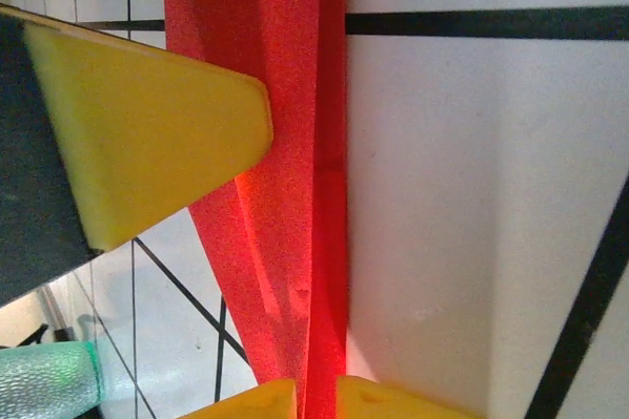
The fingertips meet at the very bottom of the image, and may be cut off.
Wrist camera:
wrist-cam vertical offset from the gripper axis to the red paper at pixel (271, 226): Up by 32 mm
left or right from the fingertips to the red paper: Left
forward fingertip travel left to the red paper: 25 mm
